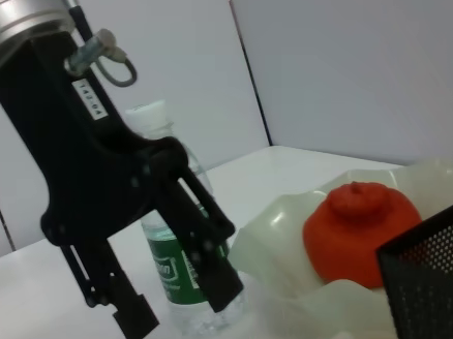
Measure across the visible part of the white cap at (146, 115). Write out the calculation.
Real size ≈ 1.9 cm
Opposite edges: (143, 105), (151, 130)
Apparent size = √((151 - 143)² + (130 - 105)²) = 26 px
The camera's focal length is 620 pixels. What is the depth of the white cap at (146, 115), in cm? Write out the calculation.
Distance from the camera = focal length × real size / apparent size = 620 × 1.9 / 26 = 45.3 cm
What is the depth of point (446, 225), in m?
0.305
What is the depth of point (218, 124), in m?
0.925
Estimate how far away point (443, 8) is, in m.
0.586
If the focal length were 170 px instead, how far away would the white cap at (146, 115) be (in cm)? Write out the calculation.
Distance from the camera = focal length × real size / apparent size = 170 × 1.9 / 26 = 12.4 cm
